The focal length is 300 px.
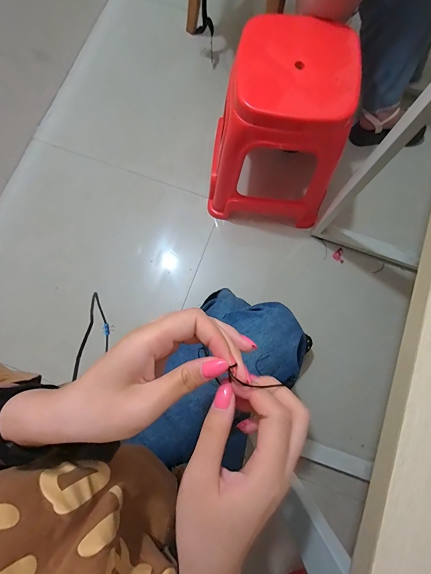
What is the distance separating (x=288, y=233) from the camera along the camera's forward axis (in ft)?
3.694

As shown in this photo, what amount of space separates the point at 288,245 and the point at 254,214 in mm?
187

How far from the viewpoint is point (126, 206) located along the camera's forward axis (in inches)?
46.34

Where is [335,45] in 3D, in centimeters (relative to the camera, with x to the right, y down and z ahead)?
(28.5, -57.4, 72.1)

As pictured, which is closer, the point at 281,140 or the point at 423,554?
the point at 423,554

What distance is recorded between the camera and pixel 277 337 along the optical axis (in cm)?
41.2

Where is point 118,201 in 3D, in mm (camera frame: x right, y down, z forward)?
(-377, -331, 1181)

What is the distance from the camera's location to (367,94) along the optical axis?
105.3cm

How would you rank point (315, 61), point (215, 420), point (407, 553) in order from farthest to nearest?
point (315, 61) > point (407, 553) > point (215, 420)

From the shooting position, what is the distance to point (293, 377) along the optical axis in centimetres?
43.6

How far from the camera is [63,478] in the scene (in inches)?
9.11

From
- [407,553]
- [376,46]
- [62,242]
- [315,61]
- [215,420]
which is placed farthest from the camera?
[62,242]

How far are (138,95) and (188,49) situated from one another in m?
0.317

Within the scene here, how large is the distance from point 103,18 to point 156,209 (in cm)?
98.8

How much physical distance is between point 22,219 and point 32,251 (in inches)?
5.46

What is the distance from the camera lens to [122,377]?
0.183 m

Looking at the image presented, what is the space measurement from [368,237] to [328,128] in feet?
1.407

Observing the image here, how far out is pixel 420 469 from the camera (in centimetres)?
25.4

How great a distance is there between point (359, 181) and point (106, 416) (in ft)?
2.544

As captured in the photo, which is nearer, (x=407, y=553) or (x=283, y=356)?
(x=407, y=553)

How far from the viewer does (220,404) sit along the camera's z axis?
20.5cm

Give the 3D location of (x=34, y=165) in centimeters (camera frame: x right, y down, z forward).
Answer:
(-73.4, -49.4, 122.8)

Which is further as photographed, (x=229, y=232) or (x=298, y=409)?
(x=229, y=232)
